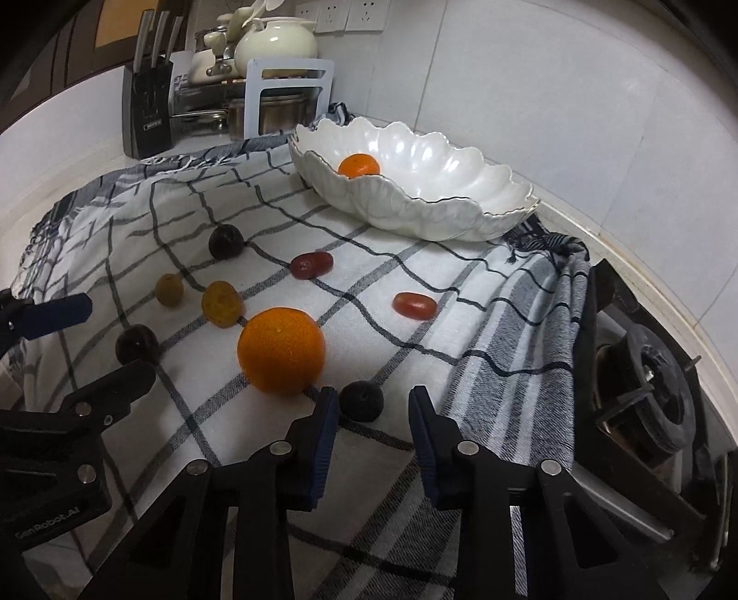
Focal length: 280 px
Prompt: What's the depth to the small dark fruit at <361, 400>?
Response: I'd estimate 0.134 metres.

Prompt: For this image, determine the depth of the spot at pixel <236, 186>.
Response: That's 0.286 metres.

Prompt: Could you tell me how far apart the big orange at <282, 350> and the white scalloped bowl at <443, 217> really are?
Response: Roughly 0.150 metres in a straight line.

Prompt: I'm trying to tell which is farther from the camera, the big orange at <282, 350> or the white scalloped bowl at <443, 217>.
Response: I think the white scalloped bowl.

Prompt: How far is the spot at pixel <448, 201> away from the small dark fruit at <361, 400>?
Response: Approximately 0.141 metres.

Prompt: Is the spot at pixel <374, 407> nearer than 0.3 metres to the camera or not? Write 1 for yes and 0 for no.
Response: 1

Prompt: Compute the depth of the spot at pixel <426, 97> in camera coordinates.
Response: The camera is 0.354 metres from the spot at pixel <426, 97>.

Prompt: The spot at pixel <437, 478> — depth?
Response: The spot at pixel <437, 478> sits about 0.068 metres away.

